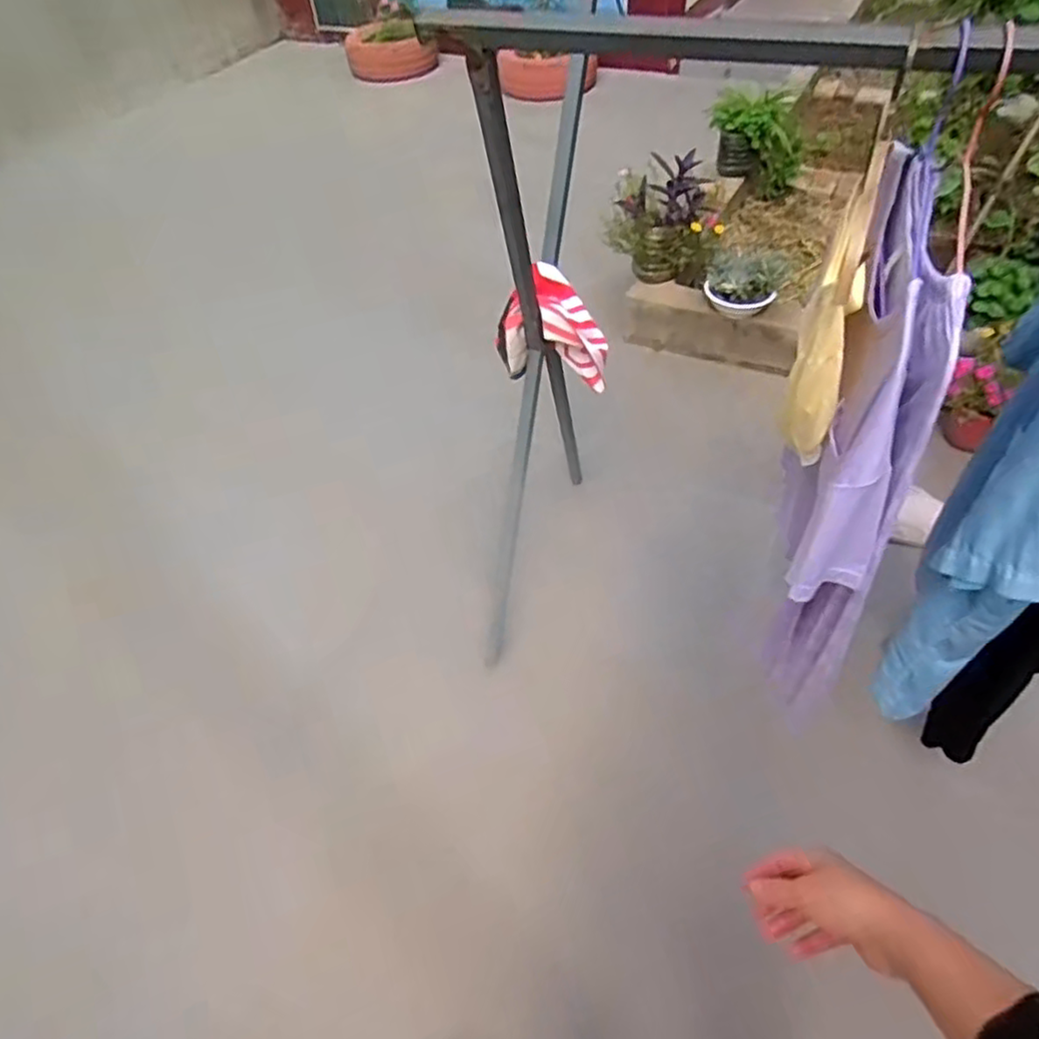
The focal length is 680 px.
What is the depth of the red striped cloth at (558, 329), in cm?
125.9
